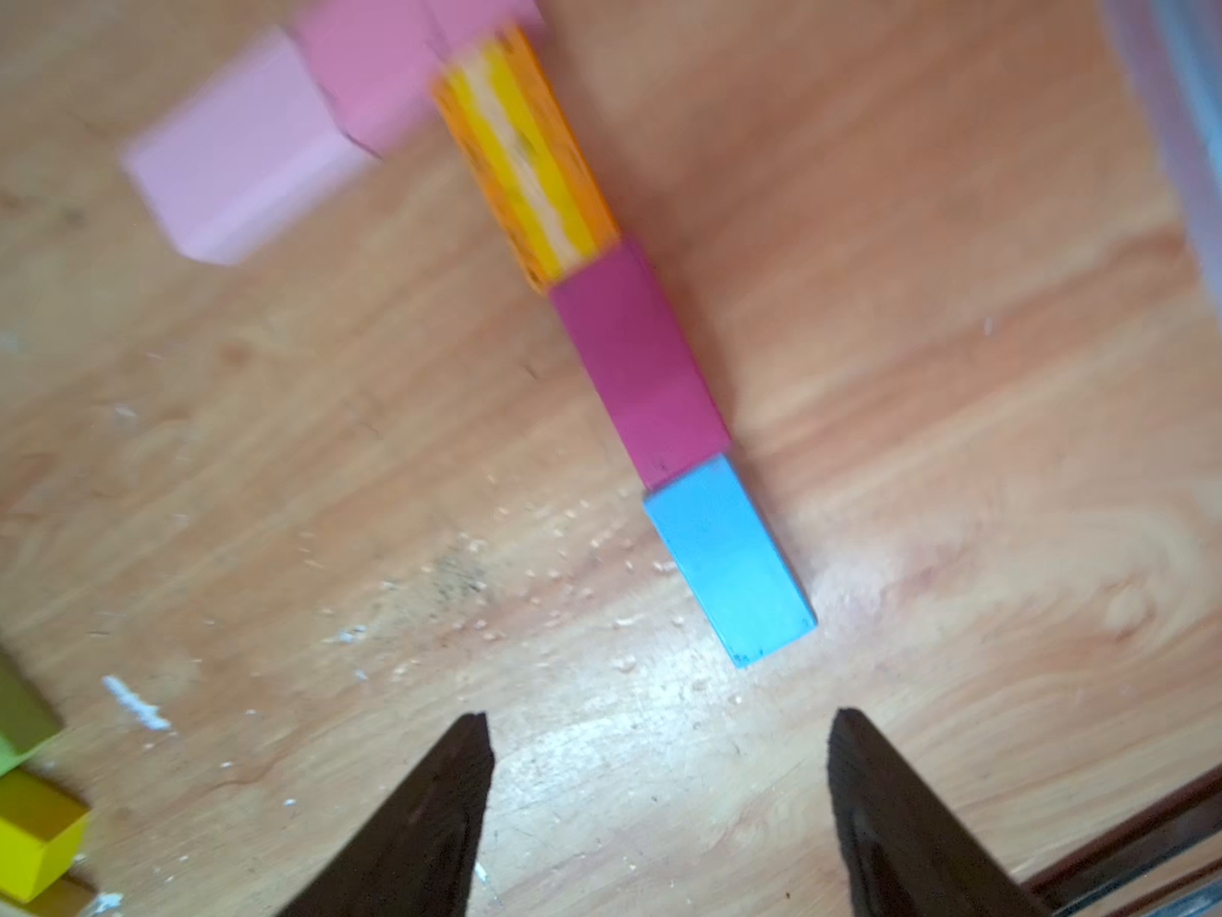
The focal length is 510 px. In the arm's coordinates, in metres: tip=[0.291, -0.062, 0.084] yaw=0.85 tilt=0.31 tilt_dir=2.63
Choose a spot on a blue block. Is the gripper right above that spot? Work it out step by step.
Blue block: at (710, 526)
Going straight down, the gripper lands at: (682, 577)
Offset right in the image: about 0.008 m
Offset up in the image: about 0.021 m
Image right, in the arm's axes = (cos(yaw), sin(yaw)) = (cos(0.85), sin(0.85)) = (0.660, 0.751)
Image up, in the arm's axes = (-sin(yaw), cos(yaw)) = (-0.751, 0.660)
Move = offset right * image right + offset up * image up = 0.008 * (0.660, 0.751) + 0.021 * (-0.751, 0.660) = (-0.010, 0.020) m
New position = tip + move = (0.291, -0.062) + (-0.010, 0.020) = (0.281, -0.042) m
Distance to move = sqrt((-0.010)^2 + 0.020^2) = 0.022 m
Lined up (within 0.02 m)? 0.022 >= 0.02, so no
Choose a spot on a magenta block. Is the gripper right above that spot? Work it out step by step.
Magenta block: at (609, 300)
Going straight down, the gripper lands at: (682, 577)
Offset right in the image: about -0.020 m
Offset up in the image: about 0.080 m
Image right, in the arm's axes = (cos(yaw), sin(yaw)) = (cos(0.85), sin(0.85)) = (0.660, 0.751)
Image up, in the arm's axes = (-sin(yaw), cos(yaw)) = (-0.751, 0.660)
Move = offset right * image right + offset up * image up = -0.020 * (0.660, 0.751) + 0.080 * (-0.751, 0.660) = (-0.073, 0.038) m
New position = tip + move = (0.291, -0.062) + (-0.073, 0.038) = (0.218, -0.024) m
Distance to move = sqrt((-0.073)^2 + 0.038^2) = 0.082 m
Lined up (within 0.02 m)? 0.082 >= 0.02, so no
